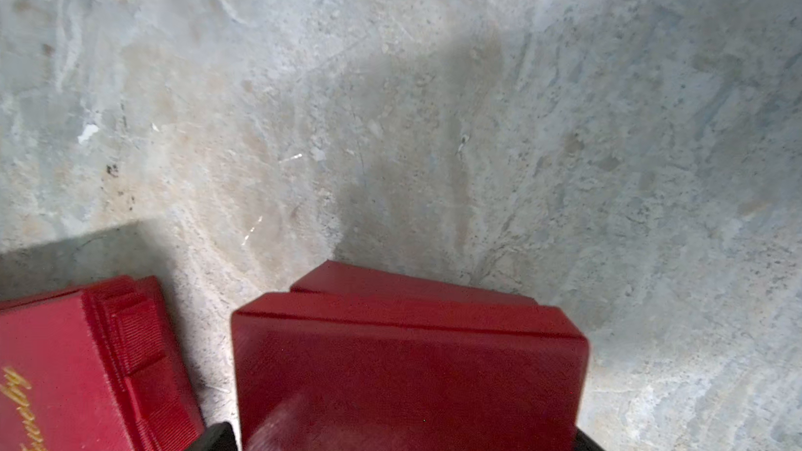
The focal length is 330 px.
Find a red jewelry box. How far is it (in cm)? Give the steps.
Position in the image: (416, 425)
Endpoints: (240, 421), (574, 421)
Span in the image = 574 − 240 = 334 px
Actual span ≈ 7.5 cm
Depth = focal length × actual span ÷ span in the image = 330 × 7.5 ÷ 334 = 7.4 cm
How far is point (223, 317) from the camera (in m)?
0.14
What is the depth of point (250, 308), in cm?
7.4
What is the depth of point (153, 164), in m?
0.14
